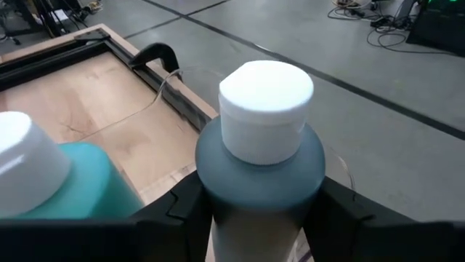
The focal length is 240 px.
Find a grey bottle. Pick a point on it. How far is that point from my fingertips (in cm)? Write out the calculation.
Where the fingertips would meet: pixel (255, 172), depth ~ 10.9 cm
Grey bottle: pixel (261, 160), depth ~ 7.3 cm
Forward = object depth - fingertip depth = 7.3 - 10.9 = -3.6 cm
Right of the fingertips ~ -0.1 cm
Down from the fingertips ~ -1.0 cm
Total distance = sqrt(forward**2 + right**2 + down**2) = sqrt((-3.6)**2 + (-0.1)**2 + (-1.0)**2) = 3.7 cm
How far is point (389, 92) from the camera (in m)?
1.655
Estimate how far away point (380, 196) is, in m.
1.124
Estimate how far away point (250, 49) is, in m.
2.252
